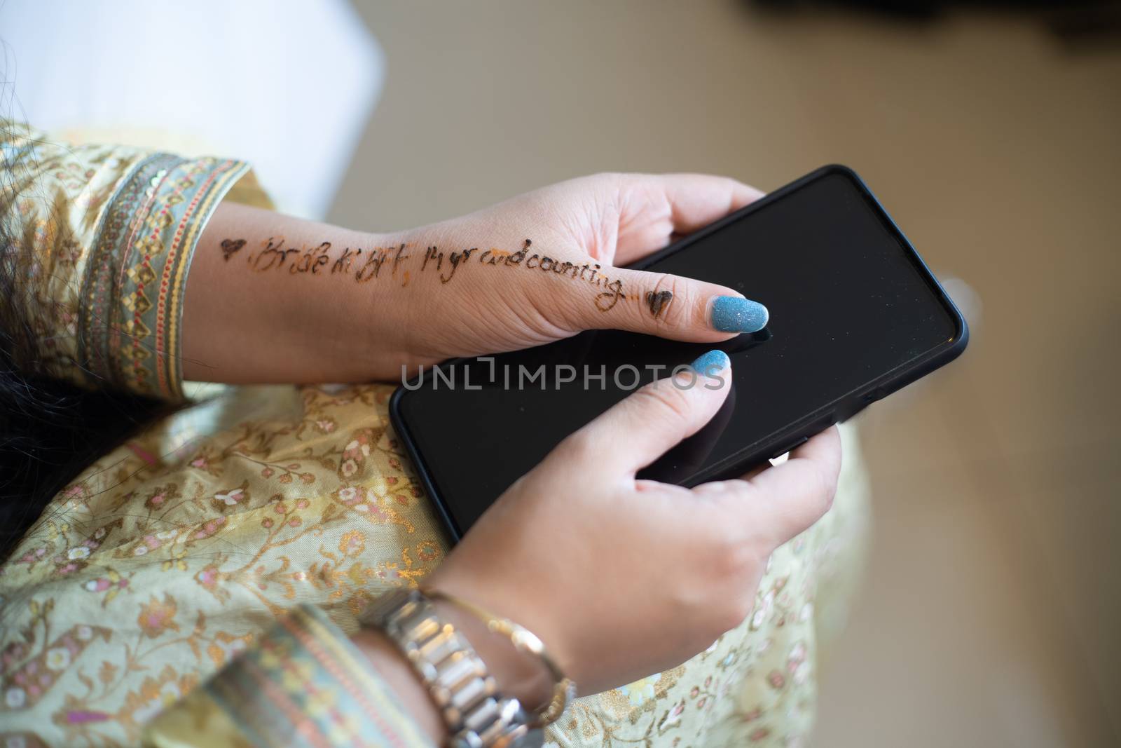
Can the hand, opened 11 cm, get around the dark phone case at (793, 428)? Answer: Yes
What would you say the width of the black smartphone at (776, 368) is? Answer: 7 cm
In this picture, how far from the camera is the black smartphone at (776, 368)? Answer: 27 cm
